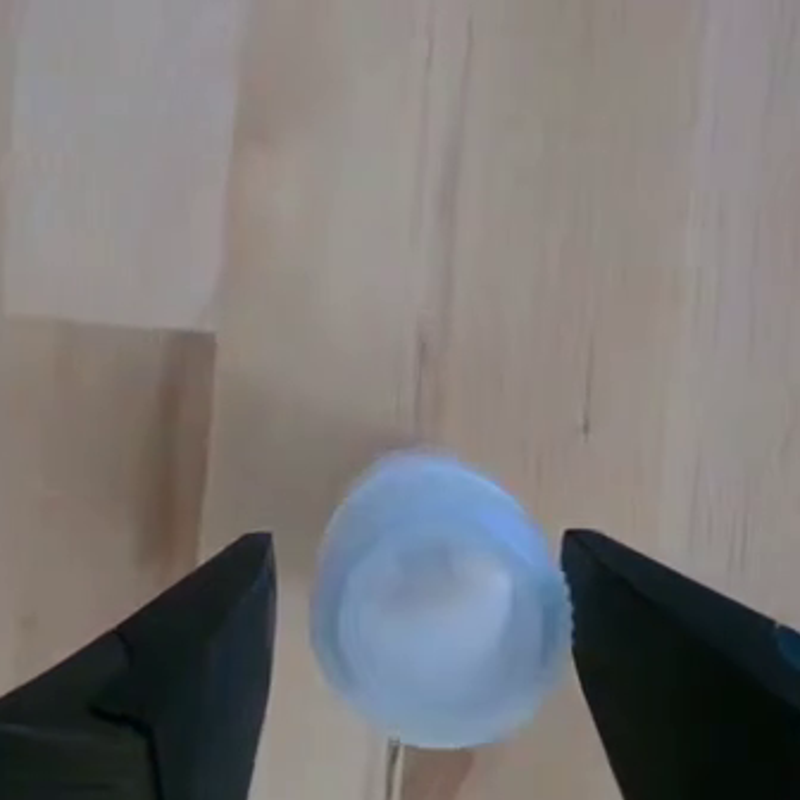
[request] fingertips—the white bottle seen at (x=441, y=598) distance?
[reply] Around 2.0 cm
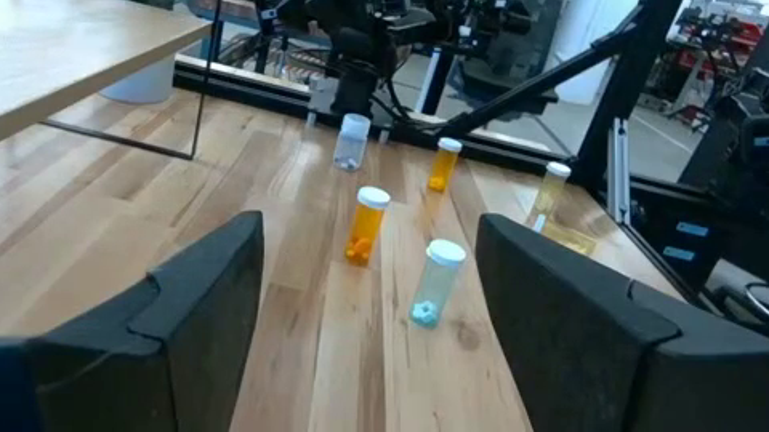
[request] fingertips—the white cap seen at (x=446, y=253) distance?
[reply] Around 27.4 cm
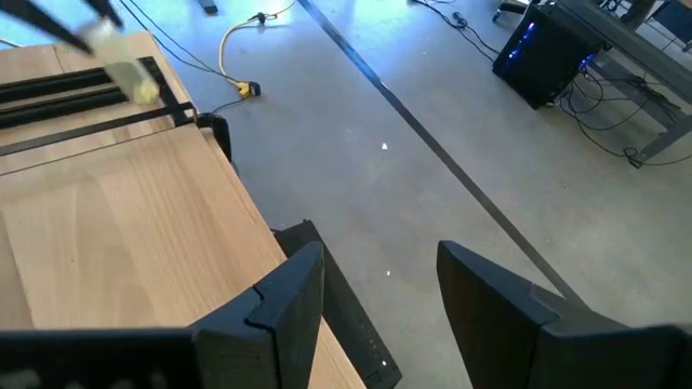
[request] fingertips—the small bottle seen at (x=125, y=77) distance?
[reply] Around 29.1 cm
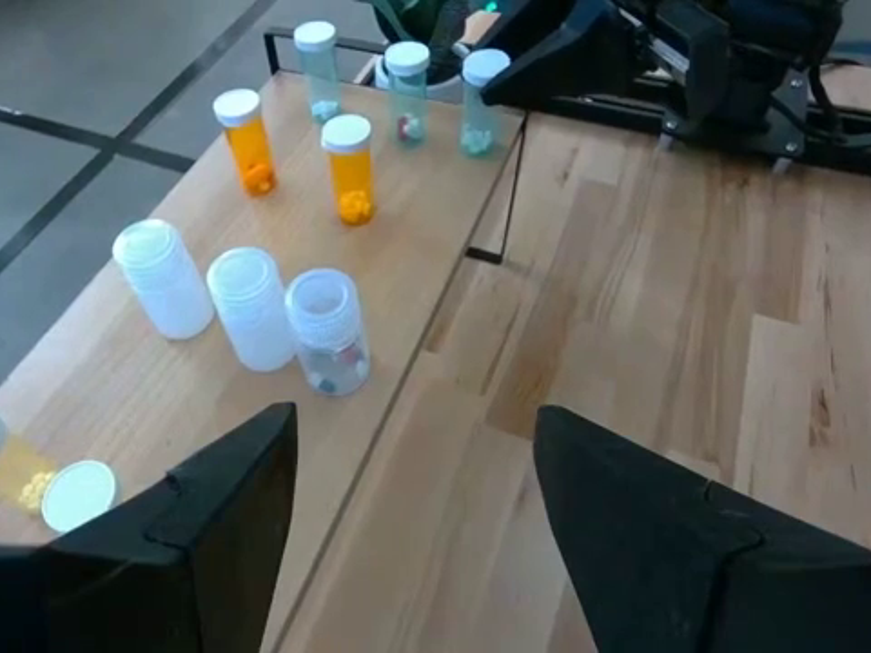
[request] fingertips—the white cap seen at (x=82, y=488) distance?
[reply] Around 15.4 cm
